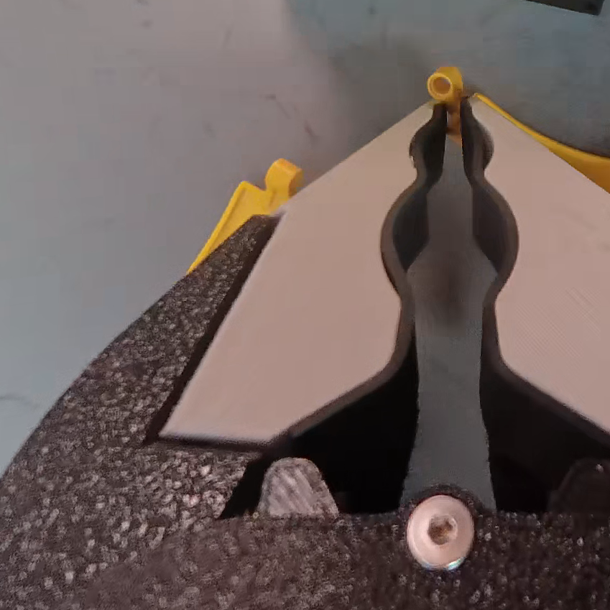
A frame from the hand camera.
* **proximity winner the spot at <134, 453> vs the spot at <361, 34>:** the spot at <134, 453>
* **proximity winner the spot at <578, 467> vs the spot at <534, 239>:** the spot at <578, 467>
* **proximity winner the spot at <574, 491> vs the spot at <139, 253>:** the spot at <574, 491>
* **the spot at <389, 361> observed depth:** 3.0in
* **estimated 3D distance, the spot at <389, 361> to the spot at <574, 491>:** 1.0in
